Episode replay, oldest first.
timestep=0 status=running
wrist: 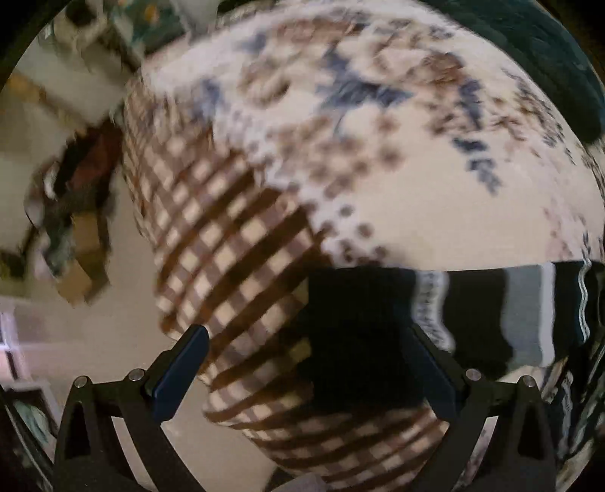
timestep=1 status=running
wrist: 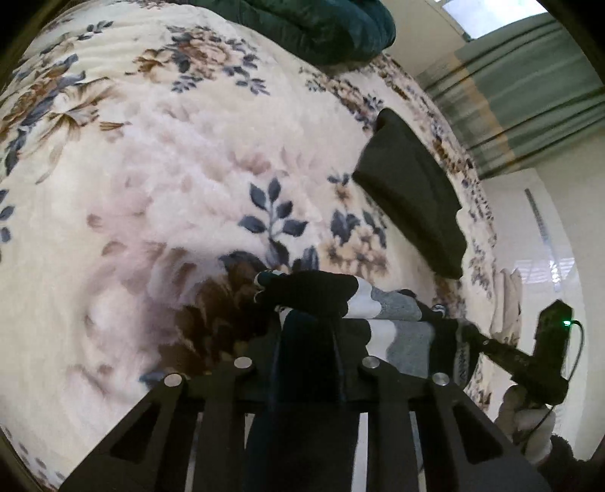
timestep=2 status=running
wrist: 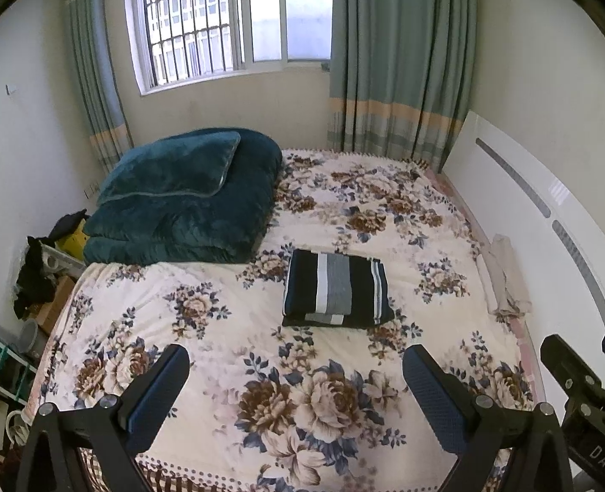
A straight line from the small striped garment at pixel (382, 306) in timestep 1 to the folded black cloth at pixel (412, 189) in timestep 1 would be 239 mm long.
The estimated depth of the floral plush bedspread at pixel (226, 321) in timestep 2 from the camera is 723 mm.
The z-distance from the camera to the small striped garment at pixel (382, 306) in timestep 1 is 176 mm.
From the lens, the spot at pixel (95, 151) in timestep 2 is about 1525 mm away.
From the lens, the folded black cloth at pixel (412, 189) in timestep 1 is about 330 mm away.
